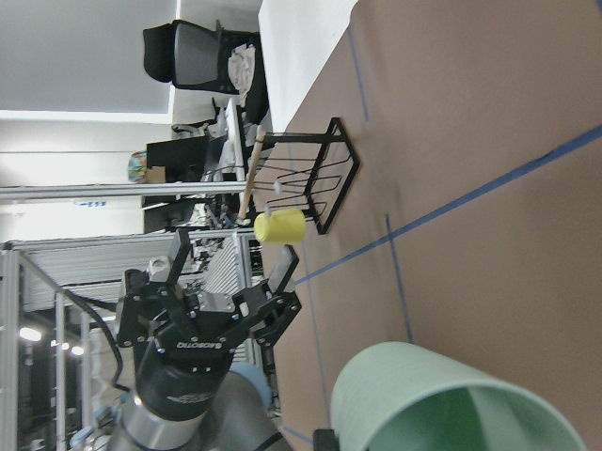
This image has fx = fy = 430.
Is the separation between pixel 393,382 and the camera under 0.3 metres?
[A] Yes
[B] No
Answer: A
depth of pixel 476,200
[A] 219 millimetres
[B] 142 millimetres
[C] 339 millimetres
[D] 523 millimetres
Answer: D
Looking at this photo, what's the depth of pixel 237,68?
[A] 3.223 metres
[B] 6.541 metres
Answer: A
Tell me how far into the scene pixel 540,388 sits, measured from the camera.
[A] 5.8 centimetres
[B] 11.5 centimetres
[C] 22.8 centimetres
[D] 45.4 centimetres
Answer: D
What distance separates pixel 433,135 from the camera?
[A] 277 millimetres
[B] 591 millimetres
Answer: B
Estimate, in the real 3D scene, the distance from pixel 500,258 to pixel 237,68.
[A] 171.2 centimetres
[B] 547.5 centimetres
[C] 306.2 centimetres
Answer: C
